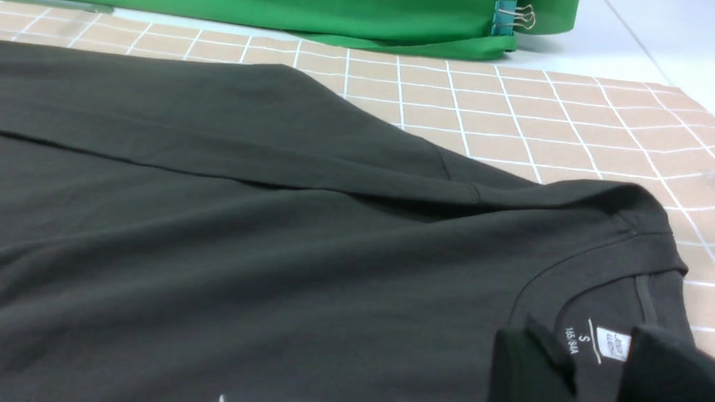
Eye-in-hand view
<question>The spot at (28, 268) and the spot at (345, 206): which of them is farther from the lens?</question>
<answer>The spot at (345, 206) is deeper.</answer>
<question>The spot at (16, 37) and the spot at (399, 230): which of them is farther from the lens?</question>
<answer>The spot at (16, 37) is deeper.</answer>
<question>The spot at (538, 13) and the spot at (537, 252): which of them is farther from the lens?</question>
<answer>The spot at (538, 13) is deeper.</answer>
<question>Depth of the spot at (232, 165) from the viewer?</question>
<answer>Roughly 41.9 cm.</answer>
